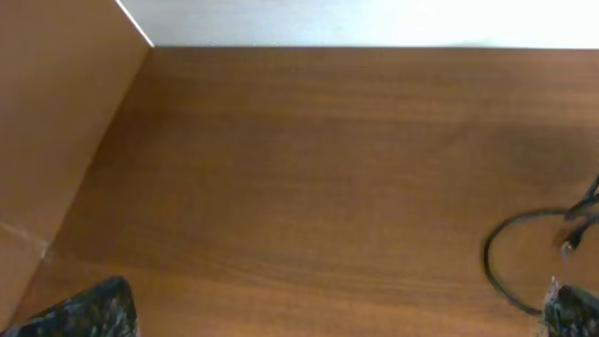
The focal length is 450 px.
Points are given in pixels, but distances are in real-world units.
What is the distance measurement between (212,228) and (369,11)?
0.412 m

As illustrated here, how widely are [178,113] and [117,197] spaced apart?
171 mm

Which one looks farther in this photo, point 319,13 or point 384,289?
point 319,13

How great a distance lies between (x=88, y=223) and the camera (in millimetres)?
742

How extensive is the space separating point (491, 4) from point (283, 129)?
37.1 centimetres

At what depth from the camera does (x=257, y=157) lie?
717mm

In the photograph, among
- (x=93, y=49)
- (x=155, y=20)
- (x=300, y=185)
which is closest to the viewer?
(x=300, y=185)

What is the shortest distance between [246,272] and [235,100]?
1.001ft

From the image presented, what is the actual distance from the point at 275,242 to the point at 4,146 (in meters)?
0.393

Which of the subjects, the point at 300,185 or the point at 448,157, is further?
the point at 300,185

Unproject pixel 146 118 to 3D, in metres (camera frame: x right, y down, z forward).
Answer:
(-0.266, -0.089, 0.822)

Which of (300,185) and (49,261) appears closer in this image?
(300,185)

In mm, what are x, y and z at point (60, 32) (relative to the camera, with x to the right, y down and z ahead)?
(-366, -211, 727)

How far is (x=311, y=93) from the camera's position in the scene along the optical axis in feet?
2.464

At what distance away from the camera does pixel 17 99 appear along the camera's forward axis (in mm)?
673

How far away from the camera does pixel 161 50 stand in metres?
0.903

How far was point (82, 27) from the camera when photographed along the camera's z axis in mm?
764

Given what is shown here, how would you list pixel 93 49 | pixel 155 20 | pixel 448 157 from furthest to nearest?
pixel 155 20
pixel 93 49
pixel 448 157

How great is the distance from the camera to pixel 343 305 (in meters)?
0.570

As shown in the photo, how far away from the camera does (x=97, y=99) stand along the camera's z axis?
806 millimetres

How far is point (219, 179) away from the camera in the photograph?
0.716 metres

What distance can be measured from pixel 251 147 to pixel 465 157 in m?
0.330

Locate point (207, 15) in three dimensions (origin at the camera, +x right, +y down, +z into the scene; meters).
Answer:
(-0.161, -0.270, 0.806)
